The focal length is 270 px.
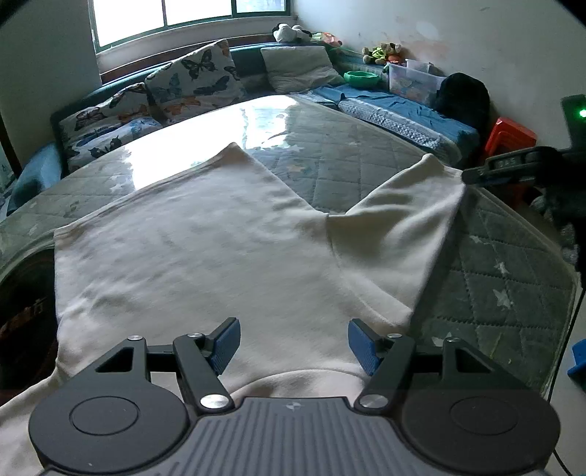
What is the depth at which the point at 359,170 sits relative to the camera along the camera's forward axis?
0.326 meters

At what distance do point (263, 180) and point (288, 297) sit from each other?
16.5 centimetres

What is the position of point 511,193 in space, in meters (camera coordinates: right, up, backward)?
(1.317, 0.387, -1.211)

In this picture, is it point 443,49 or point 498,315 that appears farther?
point 443,49

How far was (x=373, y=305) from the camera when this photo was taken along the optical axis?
0.612 ft

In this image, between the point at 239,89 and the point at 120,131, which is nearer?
the point at 120,131

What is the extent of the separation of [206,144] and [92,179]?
211 mm

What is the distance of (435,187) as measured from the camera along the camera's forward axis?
30.5 cm

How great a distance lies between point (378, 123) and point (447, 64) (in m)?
0.875

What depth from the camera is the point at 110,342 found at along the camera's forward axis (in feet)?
0.552

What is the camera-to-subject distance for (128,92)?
3.909ft

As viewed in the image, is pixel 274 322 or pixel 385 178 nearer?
pixel 274 322

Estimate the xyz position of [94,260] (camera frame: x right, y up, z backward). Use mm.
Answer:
(-211, -4, -232)

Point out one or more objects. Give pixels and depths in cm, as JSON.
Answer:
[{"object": "table", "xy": [494, 256], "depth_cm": 23.0}, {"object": "cream garment", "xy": [205, 256], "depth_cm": 23.0}]

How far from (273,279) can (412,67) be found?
1966 mm

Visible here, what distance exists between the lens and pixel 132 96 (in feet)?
3.995

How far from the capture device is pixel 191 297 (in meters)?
0.202

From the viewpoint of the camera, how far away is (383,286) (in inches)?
7.94
